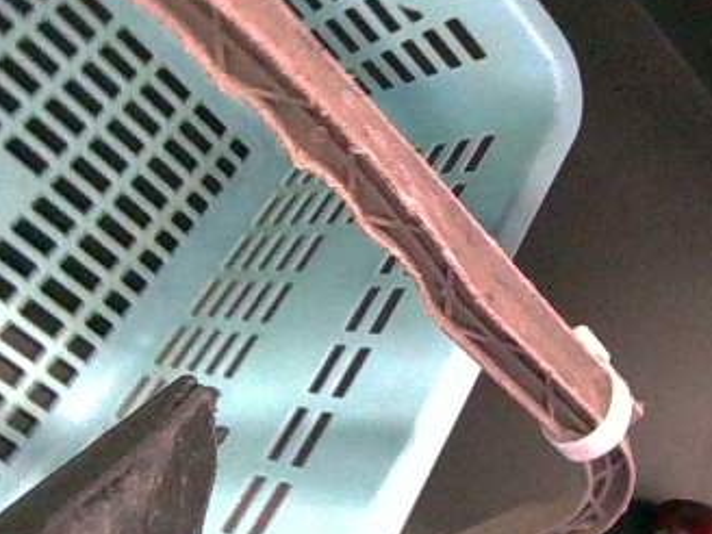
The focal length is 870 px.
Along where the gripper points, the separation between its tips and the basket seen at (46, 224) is 271 mm.
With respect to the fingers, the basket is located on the left.
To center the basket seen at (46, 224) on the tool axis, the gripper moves 212 mm left and 133 mm down.
